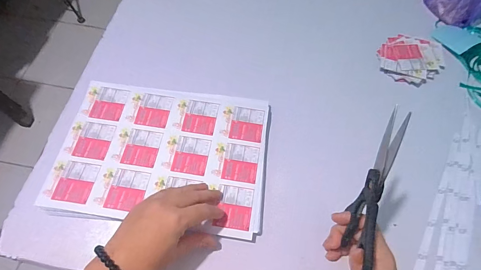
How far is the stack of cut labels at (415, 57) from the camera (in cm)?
54.6
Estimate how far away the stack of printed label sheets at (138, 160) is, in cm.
43.8
